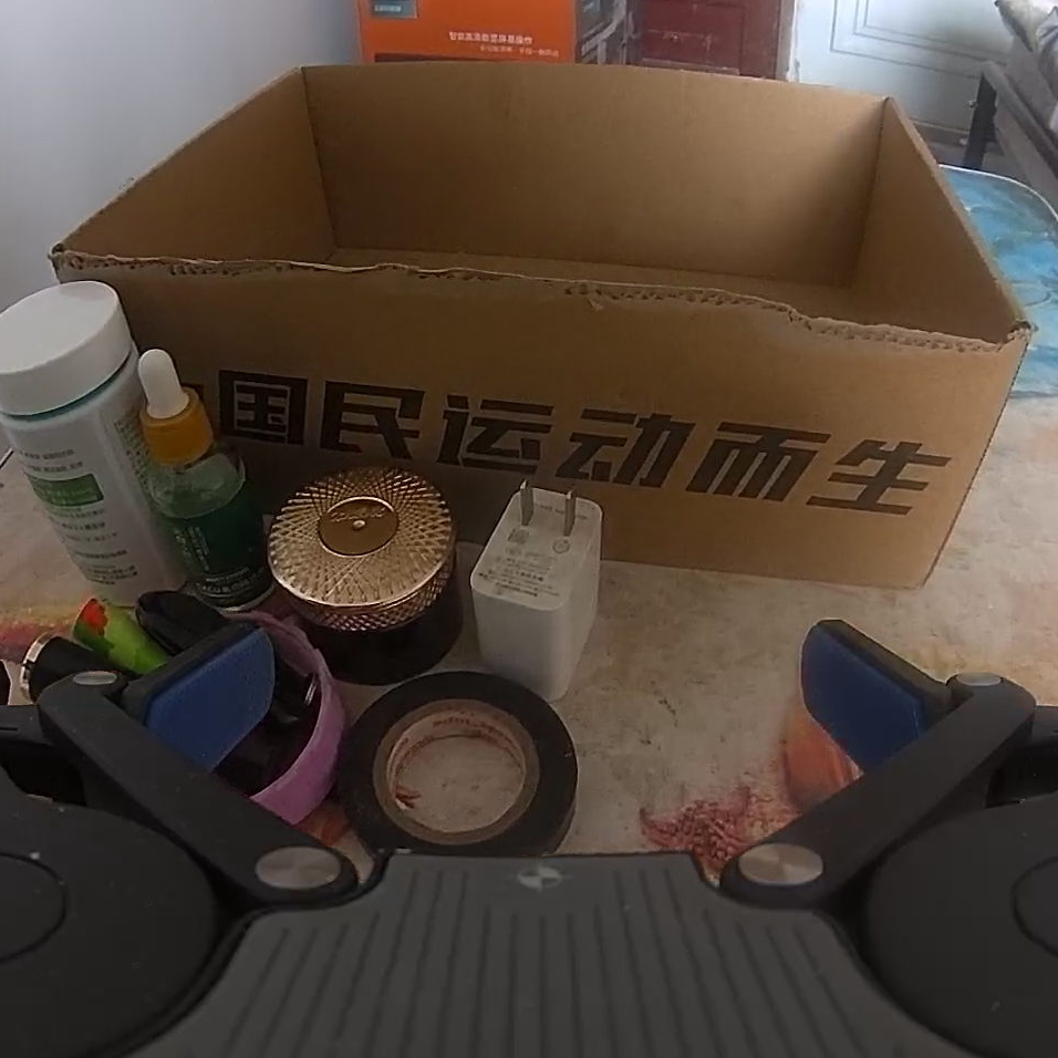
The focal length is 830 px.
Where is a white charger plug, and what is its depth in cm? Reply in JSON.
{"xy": [536, 591], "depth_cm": 21.6}
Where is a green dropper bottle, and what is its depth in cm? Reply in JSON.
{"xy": [193, 475], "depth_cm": 23.4}
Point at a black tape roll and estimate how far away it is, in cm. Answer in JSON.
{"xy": [458, 763], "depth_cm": 22.5}
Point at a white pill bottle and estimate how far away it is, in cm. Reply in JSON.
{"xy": [65, 431], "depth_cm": 21.5}
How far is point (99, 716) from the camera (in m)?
0.073
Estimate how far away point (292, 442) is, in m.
0.270
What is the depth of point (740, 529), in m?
0.260
